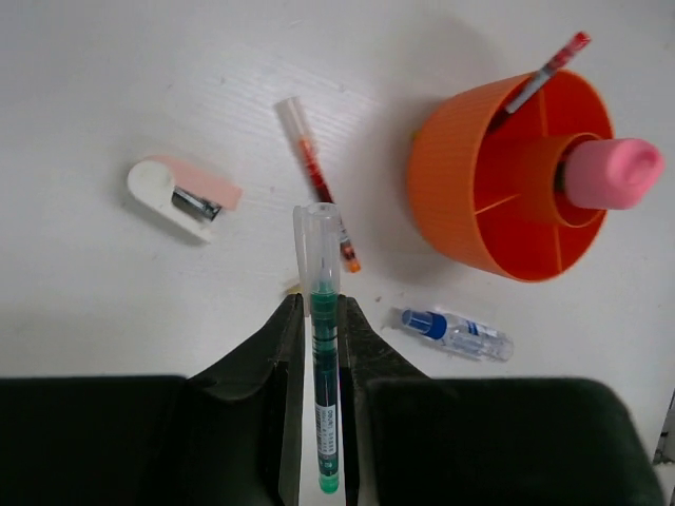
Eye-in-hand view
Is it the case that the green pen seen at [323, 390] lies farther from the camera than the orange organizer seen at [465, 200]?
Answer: no
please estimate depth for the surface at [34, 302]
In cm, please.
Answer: about 24.7 centimeters
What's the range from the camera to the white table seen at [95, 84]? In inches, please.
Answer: about 9.5 inches
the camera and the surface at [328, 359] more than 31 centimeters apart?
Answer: no
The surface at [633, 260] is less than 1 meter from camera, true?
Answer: yes
